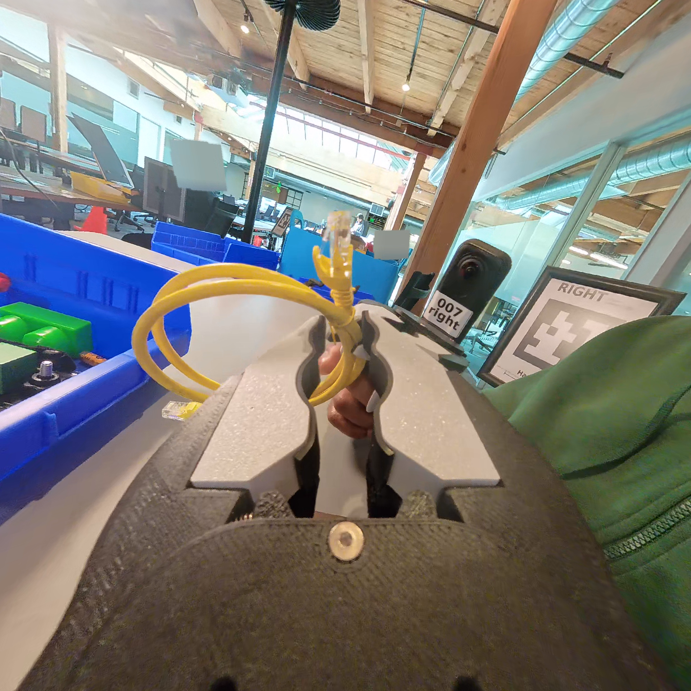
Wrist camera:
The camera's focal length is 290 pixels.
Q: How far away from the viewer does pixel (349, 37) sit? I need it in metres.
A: 3.80 m
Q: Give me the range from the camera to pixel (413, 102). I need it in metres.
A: 4.84 m
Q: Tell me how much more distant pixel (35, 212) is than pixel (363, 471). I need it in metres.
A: 1.41 m
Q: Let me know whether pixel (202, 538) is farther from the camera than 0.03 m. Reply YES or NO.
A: YES
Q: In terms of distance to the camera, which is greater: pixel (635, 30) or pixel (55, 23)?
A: pixel (55, 23)
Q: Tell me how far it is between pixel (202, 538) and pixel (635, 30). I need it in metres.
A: 4.30 m
